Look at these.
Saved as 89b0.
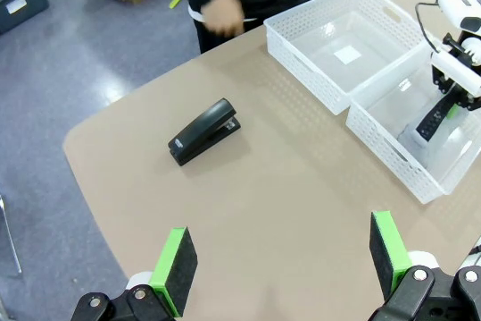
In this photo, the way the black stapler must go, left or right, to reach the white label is left.
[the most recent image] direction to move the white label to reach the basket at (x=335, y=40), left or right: right
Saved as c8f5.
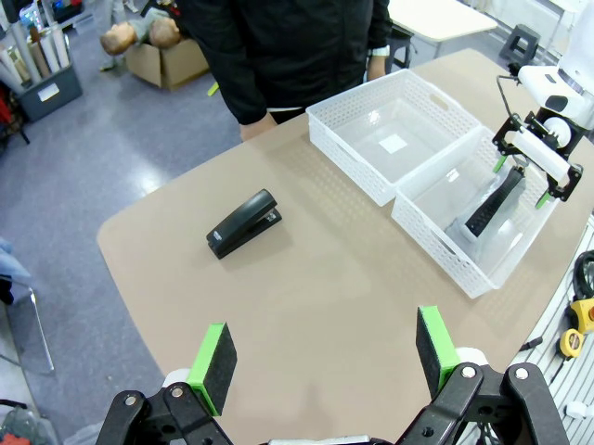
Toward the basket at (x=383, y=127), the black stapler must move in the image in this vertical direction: up.
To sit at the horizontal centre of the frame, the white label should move right.
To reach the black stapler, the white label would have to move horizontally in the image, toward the right.
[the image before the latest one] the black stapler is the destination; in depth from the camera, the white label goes closer
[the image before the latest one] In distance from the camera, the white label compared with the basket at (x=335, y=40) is farther.
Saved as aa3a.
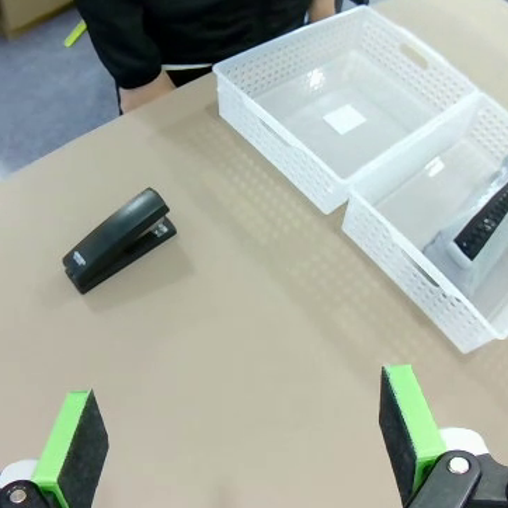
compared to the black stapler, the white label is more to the right in this shot.
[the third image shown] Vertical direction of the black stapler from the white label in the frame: down
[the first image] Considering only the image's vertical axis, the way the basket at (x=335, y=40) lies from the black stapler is up.
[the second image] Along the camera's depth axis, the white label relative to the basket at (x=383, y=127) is farther.
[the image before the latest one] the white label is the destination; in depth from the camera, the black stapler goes farther
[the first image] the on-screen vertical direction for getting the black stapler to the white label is up
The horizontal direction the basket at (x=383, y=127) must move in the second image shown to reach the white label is left.
